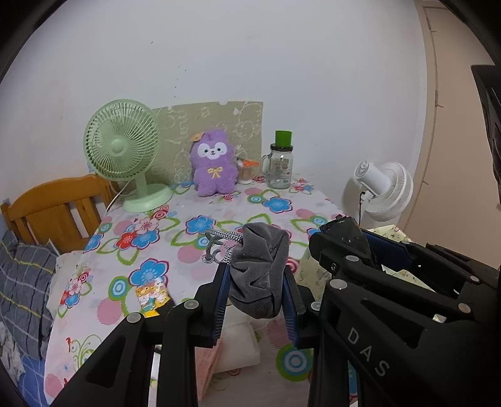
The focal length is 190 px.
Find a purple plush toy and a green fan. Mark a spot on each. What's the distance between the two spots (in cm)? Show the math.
Purple plush toy: pixel (211, 154), depth: about 55.6 cm
Green fan: pixel (121, 139), depth: about 34.4 cm
Offset in the image plane: about 18.1 cm
Depth offset = 55.6 - 34.4 = 21.2 cm
Distance = sqrt(offset in the image plane^2 + depth offset^2) = sqrt(18.1^2 + 21.2^2) = 27.9 cm
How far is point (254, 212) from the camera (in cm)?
50.2
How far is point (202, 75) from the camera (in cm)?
49.2
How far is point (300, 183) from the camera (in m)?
0.677
